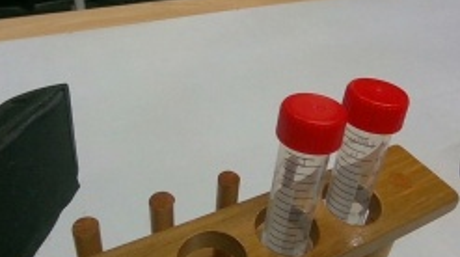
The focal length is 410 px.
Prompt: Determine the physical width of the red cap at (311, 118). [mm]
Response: Approx. 19 mm.

